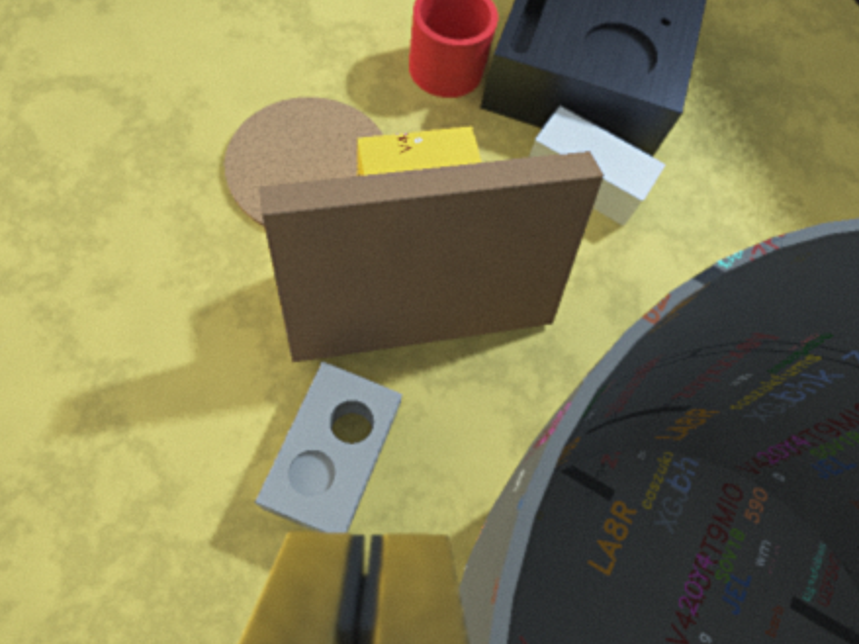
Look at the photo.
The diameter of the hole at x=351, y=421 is 2.1 cm.
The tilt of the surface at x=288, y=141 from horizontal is 0 deg.
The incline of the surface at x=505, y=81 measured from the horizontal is 90 deg.
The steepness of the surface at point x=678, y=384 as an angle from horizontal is 83 deg.
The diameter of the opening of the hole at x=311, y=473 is 2.1 cm.
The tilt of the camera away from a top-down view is 24 deg.
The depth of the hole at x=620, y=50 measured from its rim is 0.5 cm.
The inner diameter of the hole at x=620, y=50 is 4.5 cm.
